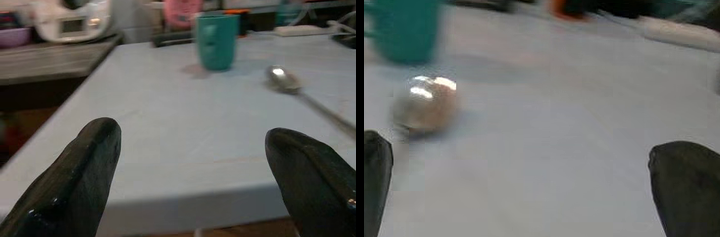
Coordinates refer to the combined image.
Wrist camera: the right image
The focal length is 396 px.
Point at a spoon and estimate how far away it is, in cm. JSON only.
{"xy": [423, 102], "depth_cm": 27.2}
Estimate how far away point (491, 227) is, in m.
0.20
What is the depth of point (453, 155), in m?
0.25
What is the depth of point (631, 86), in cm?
41.8
